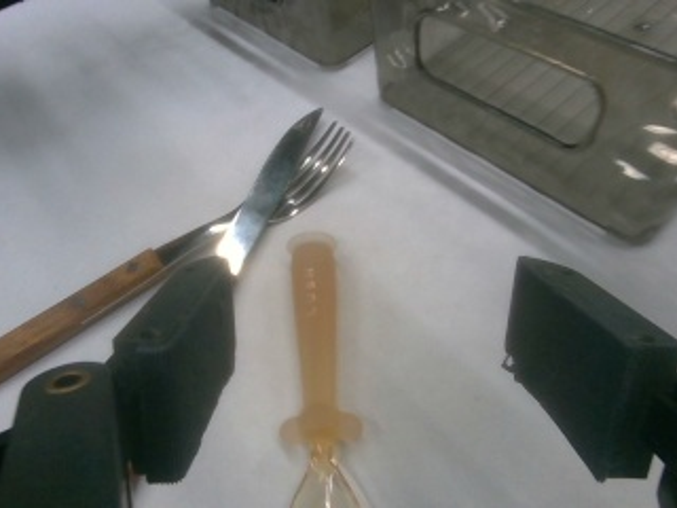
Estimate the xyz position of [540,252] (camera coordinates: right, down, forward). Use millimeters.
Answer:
(82, 0, 187)

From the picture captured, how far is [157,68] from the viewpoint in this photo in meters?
0.30

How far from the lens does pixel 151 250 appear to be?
7.92 inches

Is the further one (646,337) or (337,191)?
(337,191)

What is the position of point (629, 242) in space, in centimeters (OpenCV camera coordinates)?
(11.6, -0.5, 18.4)

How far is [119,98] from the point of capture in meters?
0.29

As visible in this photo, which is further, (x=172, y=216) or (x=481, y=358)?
(x=172, y=216)

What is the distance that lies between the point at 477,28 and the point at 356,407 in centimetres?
14.5

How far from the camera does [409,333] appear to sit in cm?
17.6

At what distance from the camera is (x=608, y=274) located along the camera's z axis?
17.8cm

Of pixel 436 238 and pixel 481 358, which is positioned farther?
pixel 436 238

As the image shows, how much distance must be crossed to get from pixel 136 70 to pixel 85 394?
0.981 feet

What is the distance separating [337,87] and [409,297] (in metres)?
0.14

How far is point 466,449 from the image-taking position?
0.497ft

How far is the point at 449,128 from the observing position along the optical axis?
0.724ft

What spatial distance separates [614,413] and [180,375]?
6.6cm

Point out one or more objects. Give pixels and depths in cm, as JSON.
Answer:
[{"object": "translucent spoon", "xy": [314, 307], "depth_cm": 17.3}]

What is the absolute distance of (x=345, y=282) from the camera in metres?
0.19
